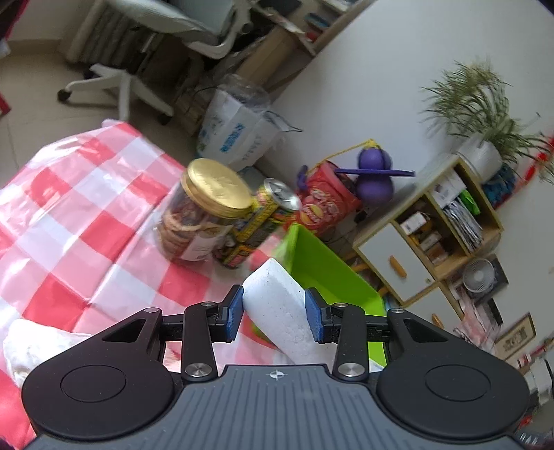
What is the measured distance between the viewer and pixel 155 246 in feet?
0.95

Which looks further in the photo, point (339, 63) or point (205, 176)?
point (339, 63)

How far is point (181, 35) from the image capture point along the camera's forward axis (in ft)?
2.12

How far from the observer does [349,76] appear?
1071 millimetres

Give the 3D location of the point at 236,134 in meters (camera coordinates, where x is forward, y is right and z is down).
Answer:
(0.991, -0.159, -0.403)

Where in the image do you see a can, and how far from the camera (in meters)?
[263,222], 0.307 meters

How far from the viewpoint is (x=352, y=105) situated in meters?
1.12

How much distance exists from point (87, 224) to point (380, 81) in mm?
1286

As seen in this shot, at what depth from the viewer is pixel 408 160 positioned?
1106 millimetres

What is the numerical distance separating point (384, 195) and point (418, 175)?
252 mm

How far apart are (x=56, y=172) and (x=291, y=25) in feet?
3.42

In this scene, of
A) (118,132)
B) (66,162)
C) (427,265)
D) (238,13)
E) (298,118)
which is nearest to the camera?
(66,162)

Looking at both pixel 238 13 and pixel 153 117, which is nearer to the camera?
pixel 238 13

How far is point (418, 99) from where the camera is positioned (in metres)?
0.97

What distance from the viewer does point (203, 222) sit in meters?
0.26

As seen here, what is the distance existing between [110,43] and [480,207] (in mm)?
1967

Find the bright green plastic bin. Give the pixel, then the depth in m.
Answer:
(329, 273), 0.478 m

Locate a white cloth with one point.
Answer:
[31,346]

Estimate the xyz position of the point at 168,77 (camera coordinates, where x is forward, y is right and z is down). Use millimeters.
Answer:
(1335, -688, -1002)

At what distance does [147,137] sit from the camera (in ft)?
3.09
